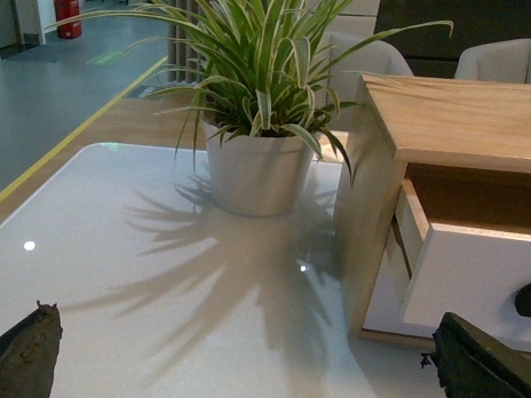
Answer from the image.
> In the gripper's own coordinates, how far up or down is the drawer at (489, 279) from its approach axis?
10.4 cm down
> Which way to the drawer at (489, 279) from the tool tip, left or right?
right
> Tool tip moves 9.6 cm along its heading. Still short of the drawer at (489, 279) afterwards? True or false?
true
